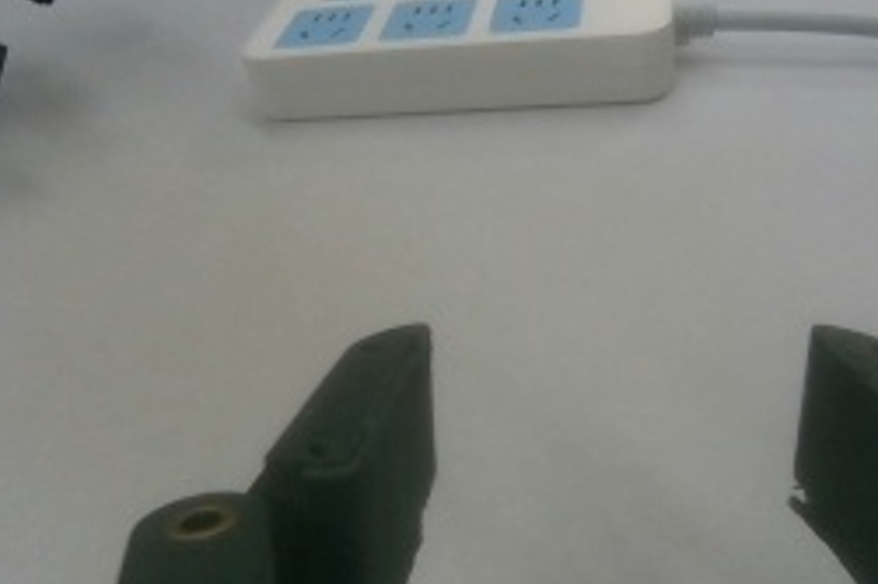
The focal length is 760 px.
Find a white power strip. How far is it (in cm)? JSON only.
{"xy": [550, 36], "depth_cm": 27.3}
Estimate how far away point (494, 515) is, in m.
0.176
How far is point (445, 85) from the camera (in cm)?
28.9
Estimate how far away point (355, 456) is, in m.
0.070
